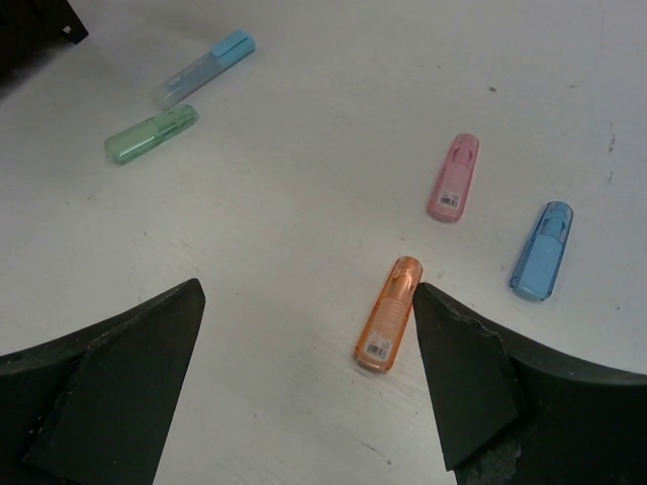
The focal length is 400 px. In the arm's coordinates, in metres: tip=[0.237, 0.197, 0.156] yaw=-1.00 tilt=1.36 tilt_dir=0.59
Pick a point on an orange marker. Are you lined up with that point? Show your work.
Orange marker: at (378, 344)
Going straight down, the gripper lands at: (327, 364)
Offset right in the image ≈ 0.034 m
Offset up in the image ≈ 0.011 m
Image right, in the arm's axes = (cos(yaw), sin(yaw)) = (cos(-1.00), sin(-1.00)) = (0.540, -0.841)
Image up, in the arm's axes = (-sin(yaw), cos(yaw)) = (0.841, 0.540)
Move = offset right × image right + offset up × image up = 0.034 × (0.540, -0.841) + 0.011 × (0.841, 0.540) = (0.028, -0.023) m
Target = tip + move = (0.237, 0.197) + (0.028, -0.023) = (0.265, 0.174) m
Length of the move = √(0.028² + (-0.023)²) = 0.036 m
Lined up (within 0.02 m)? 0.036 ≥ 0.02, so no
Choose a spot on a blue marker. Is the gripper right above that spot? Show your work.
Blue marker: at (538, 267)
Going straight down, the gripper lands at: (327, 364)
Offset right in the image ≈ 0.151 m
Offset up in the image ≈ 0.065 m
Image right, in the arm's axes = (cos(yaw), sin(yaw)) = (cos(-1.00), sin(-1.00)) = (0.540, -0.841)
Image up, in the arm's axes = (-sin(yaw), cos(yaw)) = (0.841, 0.540)
Move = offset right × image right + offset up × image up = 0.151 × (0.540, -0.841) + 0.065 × (0.841, 0.540) = (0.136, -0.092) m
Target = tip + move = (0.237, 0.197) + (0.136, -0.092) = (0.373, 0.105) m
Length of the move = √(0.136² + (-0.092)²) = 0.164 m
Lined up (within 0.02 m)? 0.164 ≥ 0.02, so no
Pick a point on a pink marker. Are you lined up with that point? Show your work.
Pink marker: at (446, 207)
Going straight down, the gripper lands at: (327, 364)
Offset right in the image ≈ 0.092 m
Offset up in the image ≈ 0.115 m
Image right, in the arm's axes = (cos(yaw), sin(yaw)) = (cos(-1.00), sin(-1.00)) = (0.540, -0.841)
Image up, in the arm's axes = (-sin(yaw), cos(yaw)) = (0.841, 0.540)
Move = offset right × image right + offset up × image up = 0.092 × (0.540, -0.841) + 0.115 × (0.841, 0.540) = (0.146, -0.015) m
Target = tip + move = (0.237, 0.197) + (0.146, -0.015) = (0.383, 0.182) m
Length of the move = √(0.146² + (-0.015)²) = 0.147 m
Lined up (within 0.02 m)? 0.147 ≥ 0.02, so no
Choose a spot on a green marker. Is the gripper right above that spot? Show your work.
Green marker: at (143, 136)
Going straight down, the gripper lands at: (327, 364)
Offset right in the image ≈ -0.164 m
Offset up in the image ≈ 0.194 m
Image right, in the arm's axes = (cos(yaw), sin(yaw)) = (cos(-1.00), sin(-1.00)) = (0.540, -0.841)
Image up, in the arm's axes = (-sin(yaw), cos(yaw)) = (0.841, 0.540)
Move = offset right × image right + offset up × image up = -0.164 × (0.540, -0.841) + 0.194 × (0.841, 0.540) = (0.075, 0.243) m
Target = tip + move = (0.237, 0.197) + (0.075, 0.243) = (0.312, 0.440) m
Length of the move = √(0.075² + 0.243²) = 0.254 m
Lined up (within 0.02 m)? 0.254 ≥ 0.02, so no
